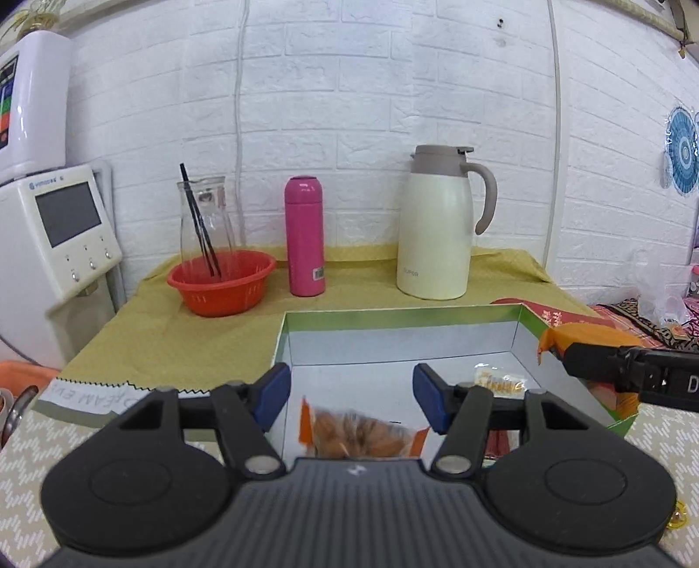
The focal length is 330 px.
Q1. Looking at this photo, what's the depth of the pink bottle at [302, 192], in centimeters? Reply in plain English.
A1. The estimated depth of the pink bottle at [302, 192] from the camera is 49.4 centimeters.

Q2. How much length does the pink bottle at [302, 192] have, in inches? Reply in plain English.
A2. The physical length of the pink bottle at [302, 192] comes to roughly 7.9 inches.

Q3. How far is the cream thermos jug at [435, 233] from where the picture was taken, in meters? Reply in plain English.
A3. The range from the camera to the cream thermos jug at [435, 233] is 0.514 meters.

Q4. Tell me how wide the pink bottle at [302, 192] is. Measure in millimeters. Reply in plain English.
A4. For the pink bottle at [302, 192], the width is 61 millimeters.

